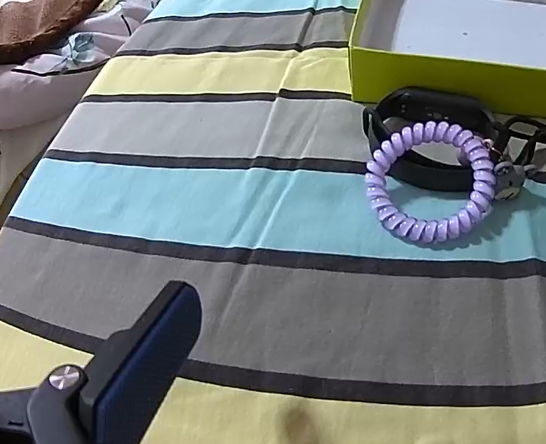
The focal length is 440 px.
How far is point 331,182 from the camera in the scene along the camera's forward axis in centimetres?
19.7

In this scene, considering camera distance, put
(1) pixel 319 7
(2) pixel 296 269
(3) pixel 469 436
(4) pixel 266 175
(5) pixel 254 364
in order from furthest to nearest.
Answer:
(1) pixel 319 7
(4) pixel 266 175
(2) pixel 296 269
(5) pixel 254 364
(3) pixel 469 436

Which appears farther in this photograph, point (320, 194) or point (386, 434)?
point (320, 194)

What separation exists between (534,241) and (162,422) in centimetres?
16.1

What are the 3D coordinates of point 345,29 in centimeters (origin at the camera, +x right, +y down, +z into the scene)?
(4.5, -12.9, 27.2)

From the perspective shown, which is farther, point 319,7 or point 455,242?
point 319,7

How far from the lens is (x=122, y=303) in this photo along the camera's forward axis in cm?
17.9

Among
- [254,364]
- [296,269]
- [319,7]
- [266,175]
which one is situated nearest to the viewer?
[254,364]

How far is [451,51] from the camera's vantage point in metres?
0.24

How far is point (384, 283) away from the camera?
0.533 ft

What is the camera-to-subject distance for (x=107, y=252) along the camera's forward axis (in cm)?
19.7

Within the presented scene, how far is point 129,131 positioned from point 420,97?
0.17m

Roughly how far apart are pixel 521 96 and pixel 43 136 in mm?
544

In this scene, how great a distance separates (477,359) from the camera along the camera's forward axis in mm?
136

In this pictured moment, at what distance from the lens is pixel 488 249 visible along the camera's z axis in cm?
16.0

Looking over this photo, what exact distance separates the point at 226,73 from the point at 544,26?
0.738 feet

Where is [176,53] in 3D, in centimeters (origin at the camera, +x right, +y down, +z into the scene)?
(-7.4, -11.6, 29.3)

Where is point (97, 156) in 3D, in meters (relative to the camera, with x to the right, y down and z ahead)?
(-0.105, -0.034, 0.241)

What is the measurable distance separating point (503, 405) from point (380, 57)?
0.17m

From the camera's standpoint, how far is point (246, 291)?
17.2 cm

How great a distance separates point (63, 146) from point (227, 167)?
4.74 inches

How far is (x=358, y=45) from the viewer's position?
22.8cm

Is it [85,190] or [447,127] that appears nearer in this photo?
[447,127]
